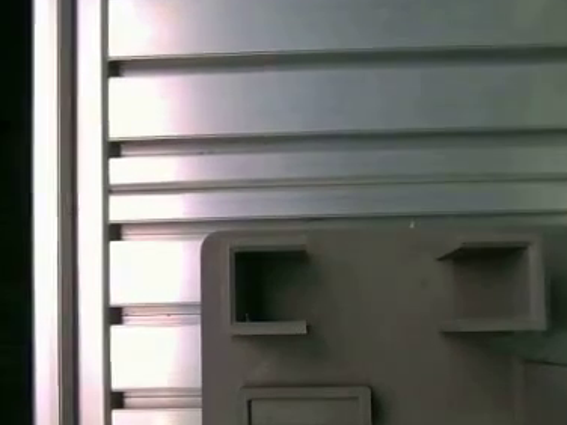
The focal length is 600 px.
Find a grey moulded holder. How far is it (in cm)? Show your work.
Position in the image: (495, 270)
Edge pixels: (491, 236), (494, 330)
Size in the image = √((494 - 491)² + (330 - 236)²) = 94 px
Physical size ≈ 3.8 cm
Depth = focal length × physical size / size in the image = 600 × 3.8 / 94 = 24.3 cm
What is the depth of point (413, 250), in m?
0.273
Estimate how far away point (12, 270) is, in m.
1.148
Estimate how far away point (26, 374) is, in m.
1.136
